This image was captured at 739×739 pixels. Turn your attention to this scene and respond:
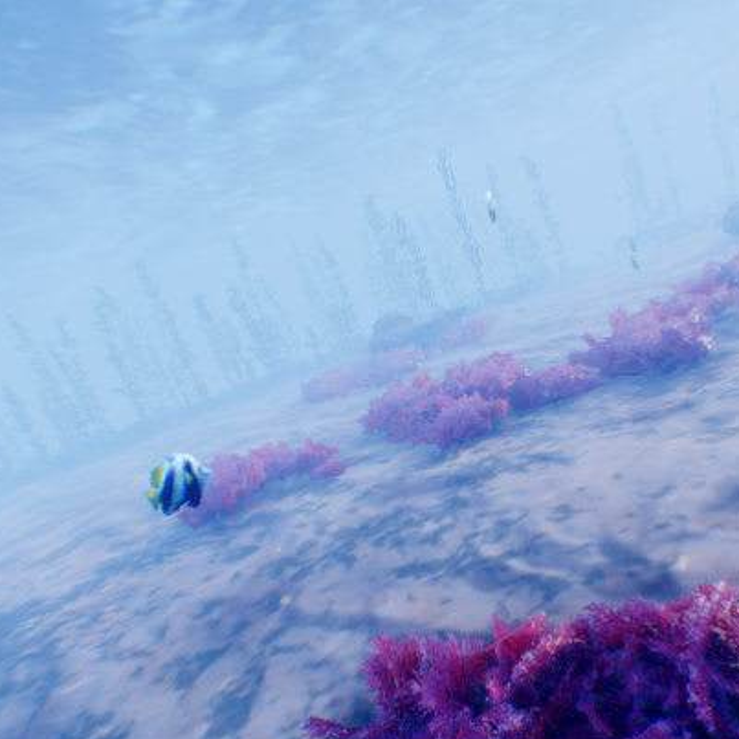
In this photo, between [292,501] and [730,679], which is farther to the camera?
[292,501]

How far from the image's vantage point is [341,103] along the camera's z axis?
33.2 meters

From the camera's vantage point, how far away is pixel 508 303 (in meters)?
28.5

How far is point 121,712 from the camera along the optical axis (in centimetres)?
470

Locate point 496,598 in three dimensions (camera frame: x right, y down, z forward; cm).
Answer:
(88, 159, 387)

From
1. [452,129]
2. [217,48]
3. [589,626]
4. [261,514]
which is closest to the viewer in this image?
[589,626]

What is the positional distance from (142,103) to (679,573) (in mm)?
27761

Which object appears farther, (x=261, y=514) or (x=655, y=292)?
(x=655, y=292)

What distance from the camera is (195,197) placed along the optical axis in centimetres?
4184

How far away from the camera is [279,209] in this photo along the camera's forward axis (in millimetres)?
54584

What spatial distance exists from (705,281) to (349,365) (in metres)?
13.5

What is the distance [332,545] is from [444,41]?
96.5 ft

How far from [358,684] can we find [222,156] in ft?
117

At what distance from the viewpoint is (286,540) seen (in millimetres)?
6757

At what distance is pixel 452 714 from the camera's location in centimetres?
269

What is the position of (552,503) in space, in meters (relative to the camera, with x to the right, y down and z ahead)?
(1.60, 1.17, 4.85)

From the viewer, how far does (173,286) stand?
257 ft

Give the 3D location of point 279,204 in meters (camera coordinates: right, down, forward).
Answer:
(-7.11, -13.73, 52.41)

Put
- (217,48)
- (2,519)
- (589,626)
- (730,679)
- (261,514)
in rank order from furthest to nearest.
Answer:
(217,48), (2,519), (261,514), (589,626), (730,679)

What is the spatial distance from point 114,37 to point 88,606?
63.9 ft

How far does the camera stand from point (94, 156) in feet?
98.0

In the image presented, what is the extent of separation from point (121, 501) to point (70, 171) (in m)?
22.4

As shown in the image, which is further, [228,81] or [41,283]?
[41,283]
